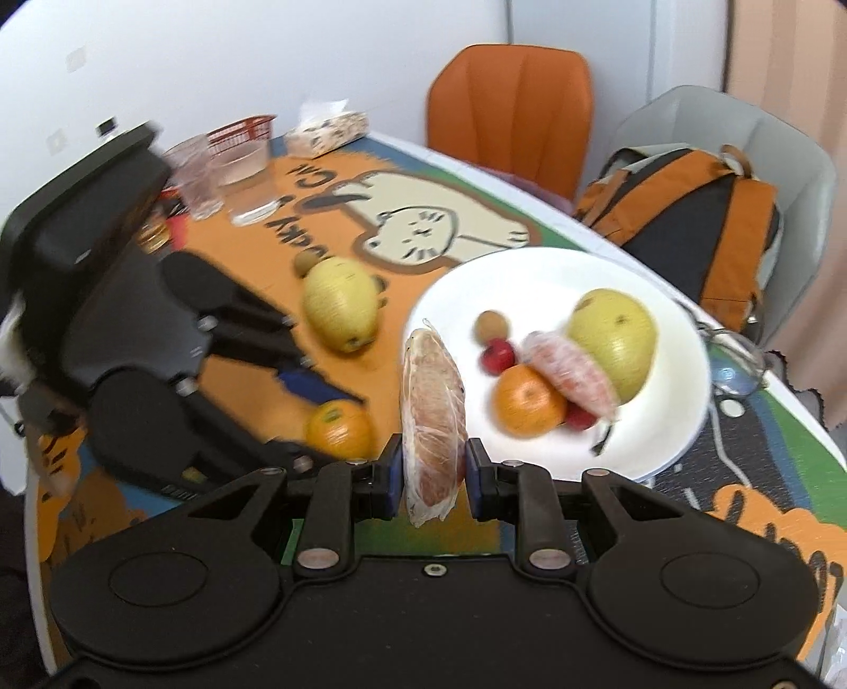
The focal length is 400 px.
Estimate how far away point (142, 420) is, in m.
0.12
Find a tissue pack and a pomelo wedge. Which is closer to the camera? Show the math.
Tissue pack: at (329, 129), depth ≈ 63.1 cm
Pomelo wedge: at (433, 419), depth ≈ 13.5 cm
Comparison: 13.5 < 63.1
Closer to the camera: pomelo wedge
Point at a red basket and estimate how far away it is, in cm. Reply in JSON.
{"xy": [241, 129], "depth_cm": 64.2}
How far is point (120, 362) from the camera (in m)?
0.12
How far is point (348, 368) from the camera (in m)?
0.30
